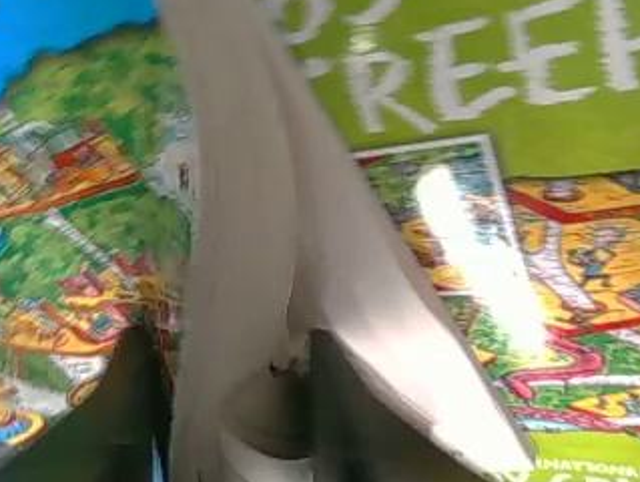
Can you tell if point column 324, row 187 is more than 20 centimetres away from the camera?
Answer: no
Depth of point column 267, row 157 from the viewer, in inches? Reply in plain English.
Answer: The camera is separated from point column 267, row 157 by 4.6 inches.
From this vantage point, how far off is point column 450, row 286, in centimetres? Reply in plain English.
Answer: The distance from the camera to point column 450, row 286 is 14.8 centimetres.
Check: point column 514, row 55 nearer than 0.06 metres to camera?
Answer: no
